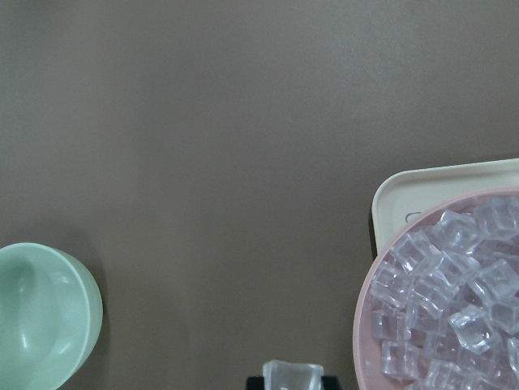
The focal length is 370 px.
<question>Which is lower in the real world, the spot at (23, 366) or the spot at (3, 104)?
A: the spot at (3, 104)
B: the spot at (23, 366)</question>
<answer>A</answer>
